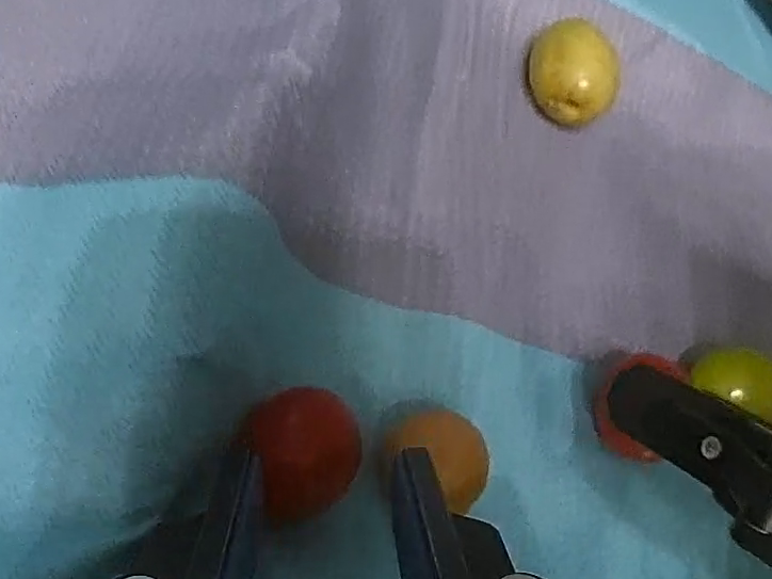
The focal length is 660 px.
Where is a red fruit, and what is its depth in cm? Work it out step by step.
Location: (306, 435)
Endpoints: (286, 389), (324, 509)
Size in the image = sqrt((324 - 286)^2 + (509 - 389)^2) = 126 px
True size: about 2.6 cm
Depth = focal length * true size / size in the image = 660 * 2.6 / 126 = 13.6 cm
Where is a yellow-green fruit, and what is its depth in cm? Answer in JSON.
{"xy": [573, 60], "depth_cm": 21.4}
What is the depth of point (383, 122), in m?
0.20
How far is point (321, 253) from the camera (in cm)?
17.2
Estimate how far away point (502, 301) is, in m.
0.19
